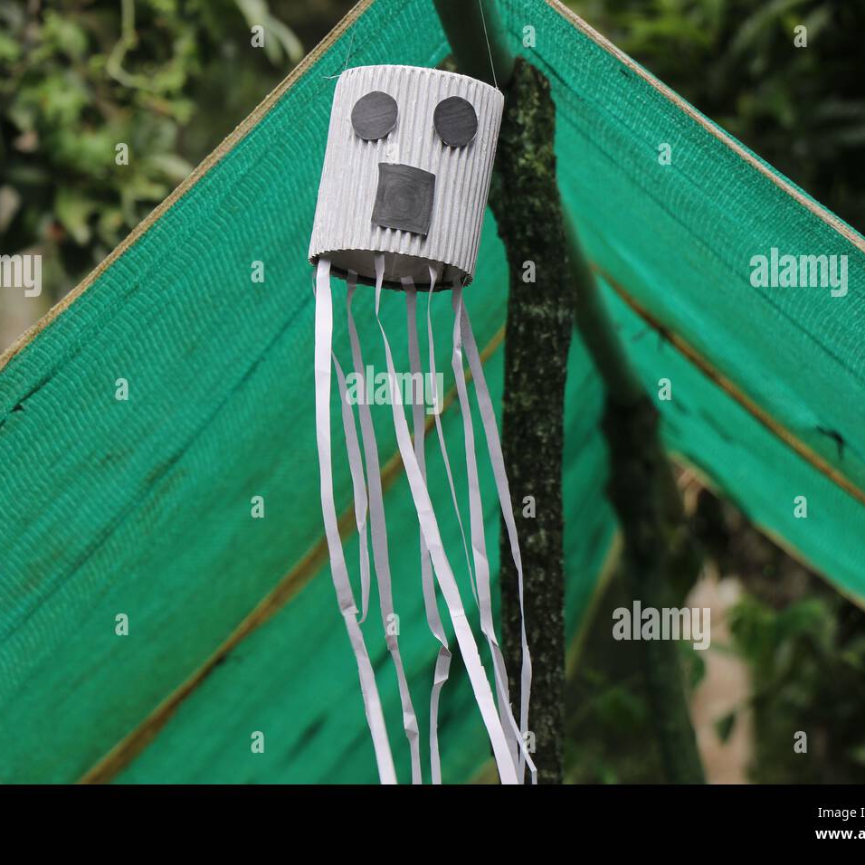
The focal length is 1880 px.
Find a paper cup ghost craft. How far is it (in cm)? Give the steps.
Location: (414, 249)
Edge pixels: (391, 66), (438, 778)
Apparent size = √((438 - 391)² + (778 - 66)²) = 714 px
Actual size ≈ 35.5 cm
Depth = focal length · actual size / apparent size = 1880 · 35.5 / 714 = 93.5 cm
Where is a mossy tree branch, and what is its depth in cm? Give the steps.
Location: (536, 402)
Edge pixels: (530, 66), (542, 778)
Apparent size = √((542 - 530)² + (778 - 66)²) = 712 px
Actual size ≈ 41.9 cm
Depth = focal length · actual size / apparent size = 1880 · 41.9 / 712 = 110.6 cm
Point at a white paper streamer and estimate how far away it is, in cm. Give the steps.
Location: (331, 520)
Edge pixels: (317, 262), (384, 782)
Apparent size = √((384 - 317)² + (782 - 262)²) = 524 px
Actual size ≈ 25.8 cm
Depth = focal length · actual size / apparent size = 1880 · 25.8 / 524 = 92.6 cm
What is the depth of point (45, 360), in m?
1.03
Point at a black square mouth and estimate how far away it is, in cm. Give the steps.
Location: (404, 198)
Edge pixels: (398, 164), (407, 231)
Apparent size = √((407 - 398)² + (231 - 164)²) = 68 px
Actual size ≈ 3.3 cm
Depth = focal length · actual size / apparent size = 1880 · 3.3 / 68 = 91.2 cm
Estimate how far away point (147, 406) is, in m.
1.14
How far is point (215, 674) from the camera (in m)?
1.41
